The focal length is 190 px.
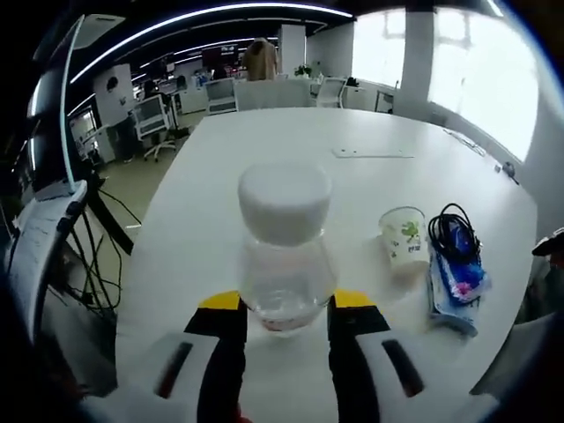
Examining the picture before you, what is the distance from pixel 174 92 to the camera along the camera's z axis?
7.573 ft

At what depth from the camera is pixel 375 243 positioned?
25.1 centimetres

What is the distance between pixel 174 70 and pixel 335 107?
2831 mm

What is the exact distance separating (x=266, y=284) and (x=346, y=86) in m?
3.544

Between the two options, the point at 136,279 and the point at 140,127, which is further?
the point at 140,127

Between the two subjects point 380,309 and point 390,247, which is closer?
point 380,309

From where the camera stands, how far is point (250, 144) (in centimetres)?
51.0

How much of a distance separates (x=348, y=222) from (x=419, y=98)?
3132 mm

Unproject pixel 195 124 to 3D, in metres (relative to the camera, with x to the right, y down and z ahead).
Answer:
(-1.970, -1.807, 3.296)

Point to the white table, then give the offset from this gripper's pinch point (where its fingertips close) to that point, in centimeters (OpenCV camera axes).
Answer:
(264, 150), offset (-5.9, -20.9, 35.0)

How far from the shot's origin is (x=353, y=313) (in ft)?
0.231

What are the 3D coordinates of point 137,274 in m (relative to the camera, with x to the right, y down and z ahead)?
(-0.228, 0.098, 0.199)

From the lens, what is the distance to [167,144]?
7.543ft

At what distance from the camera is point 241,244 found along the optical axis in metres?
0.252

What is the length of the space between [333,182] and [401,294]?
245 millimetres

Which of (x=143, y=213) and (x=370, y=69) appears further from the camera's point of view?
(x=370, y=69)

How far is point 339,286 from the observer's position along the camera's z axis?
0.676 feet

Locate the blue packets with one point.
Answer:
(456, 284)

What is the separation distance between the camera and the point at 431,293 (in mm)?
174
